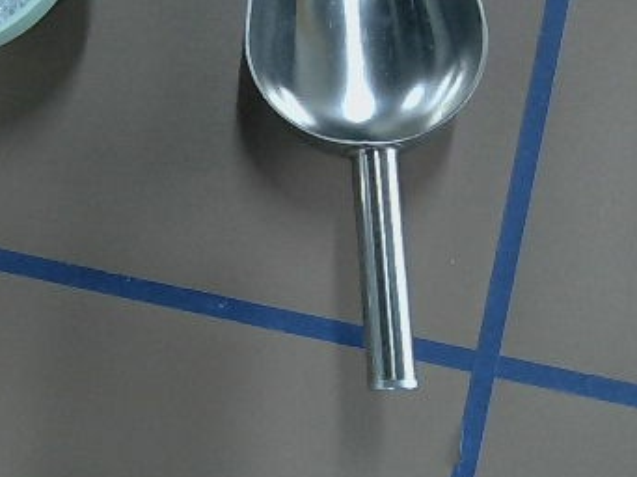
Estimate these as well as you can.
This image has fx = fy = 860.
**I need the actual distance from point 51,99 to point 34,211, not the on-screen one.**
51 mm

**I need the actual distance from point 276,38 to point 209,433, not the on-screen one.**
173 mm

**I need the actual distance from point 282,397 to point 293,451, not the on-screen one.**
24 mm

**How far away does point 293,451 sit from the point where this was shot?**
378 mm

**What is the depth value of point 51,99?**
383 mm

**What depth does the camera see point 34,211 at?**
379 mm

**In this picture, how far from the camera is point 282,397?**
379 mm

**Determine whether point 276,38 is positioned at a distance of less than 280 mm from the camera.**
no

